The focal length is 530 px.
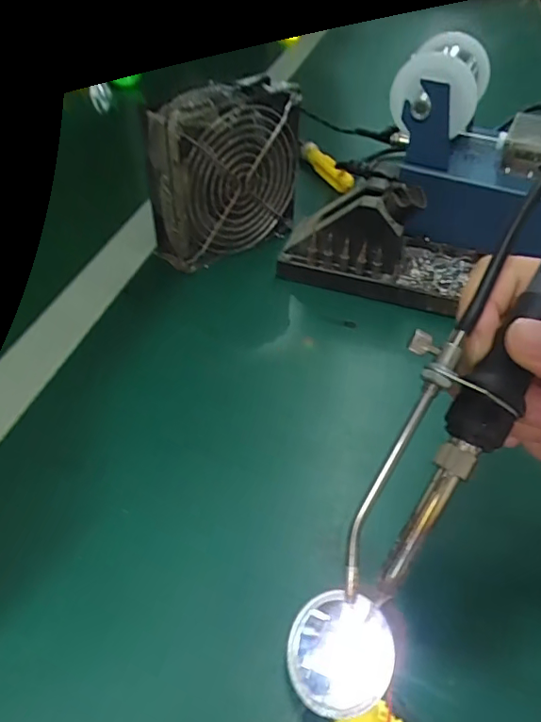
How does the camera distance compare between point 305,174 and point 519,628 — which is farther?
point 305,174

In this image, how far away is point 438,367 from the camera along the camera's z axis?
172 mm

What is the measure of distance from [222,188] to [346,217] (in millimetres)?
96

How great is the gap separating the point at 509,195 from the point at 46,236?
3.762 ft

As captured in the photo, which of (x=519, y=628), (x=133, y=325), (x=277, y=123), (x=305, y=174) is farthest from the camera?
(x=305, y=174)

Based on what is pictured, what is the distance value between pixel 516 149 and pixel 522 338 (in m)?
0.318

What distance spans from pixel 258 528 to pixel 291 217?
0.282m

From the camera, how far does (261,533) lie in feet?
1.583

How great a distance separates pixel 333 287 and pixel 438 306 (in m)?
0.081

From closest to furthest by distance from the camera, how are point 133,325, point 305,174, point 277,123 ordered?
point 277,123 < point 133,325 < point 305,174

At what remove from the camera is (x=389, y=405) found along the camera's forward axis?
44.9 centimetres

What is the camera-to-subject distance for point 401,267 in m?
0.439

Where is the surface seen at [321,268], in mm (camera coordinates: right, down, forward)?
(40, -73, 416)

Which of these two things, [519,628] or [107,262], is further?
[107,262]

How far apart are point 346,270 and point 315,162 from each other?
8.13 inches

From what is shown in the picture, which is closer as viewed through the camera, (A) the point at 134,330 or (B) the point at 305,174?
(A) the point at 134,330

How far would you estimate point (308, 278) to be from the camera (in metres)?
0.423

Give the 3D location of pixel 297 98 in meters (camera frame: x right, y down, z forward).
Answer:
(0.020, -0.199, 0.403)

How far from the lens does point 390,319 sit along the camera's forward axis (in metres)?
0.416

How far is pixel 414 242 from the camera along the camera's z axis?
0.449m

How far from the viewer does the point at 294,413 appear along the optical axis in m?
0.470

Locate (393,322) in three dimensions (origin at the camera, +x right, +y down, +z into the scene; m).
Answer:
(0.096, -0.030, 0.416)

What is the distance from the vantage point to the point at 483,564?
0.865 ft
